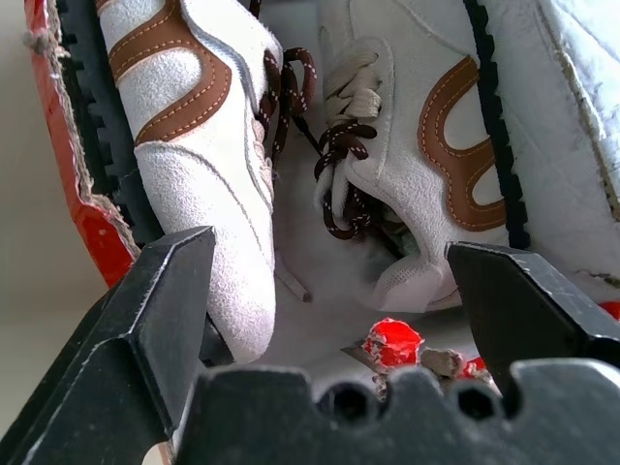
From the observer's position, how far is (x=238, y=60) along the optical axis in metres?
0.126

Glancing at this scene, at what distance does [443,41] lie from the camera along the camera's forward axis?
13.7 centimetres

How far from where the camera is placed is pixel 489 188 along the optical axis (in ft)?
0.440

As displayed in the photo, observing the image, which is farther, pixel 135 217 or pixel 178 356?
pixel 135 217

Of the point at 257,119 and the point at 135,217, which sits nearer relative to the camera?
the point at 135,217

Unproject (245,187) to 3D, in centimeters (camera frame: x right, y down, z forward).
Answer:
(-1.9, -1.4, 12.0)

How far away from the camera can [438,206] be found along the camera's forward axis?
0.131 metres

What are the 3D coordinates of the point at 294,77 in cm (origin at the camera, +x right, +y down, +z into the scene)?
(-0.4, -5.9, 14.5)

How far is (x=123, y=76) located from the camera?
0.369 ft

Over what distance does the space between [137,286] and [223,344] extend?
4.9cm

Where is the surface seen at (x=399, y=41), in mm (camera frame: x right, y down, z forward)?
(35, -72, 142)

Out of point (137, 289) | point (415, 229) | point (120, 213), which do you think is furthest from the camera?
point (415, 229)

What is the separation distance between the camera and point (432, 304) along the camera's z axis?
144 mm

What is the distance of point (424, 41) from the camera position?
0.455 ft

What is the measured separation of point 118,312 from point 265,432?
0.031m

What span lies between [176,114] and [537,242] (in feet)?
0.423

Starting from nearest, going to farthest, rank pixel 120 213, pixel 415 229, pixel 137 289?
pixel 137 289
pixel 120 213
pixel 415 229

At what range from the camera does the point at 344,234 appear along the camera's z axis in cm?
15.2

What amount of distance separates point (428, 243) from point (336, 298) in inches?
2.20

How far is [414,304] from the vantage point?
142 mm

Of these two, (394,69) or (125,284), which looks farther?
(394,69)

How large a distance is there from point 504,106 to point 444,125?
0.073ft

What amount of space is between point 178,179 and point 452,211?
0.090 meters
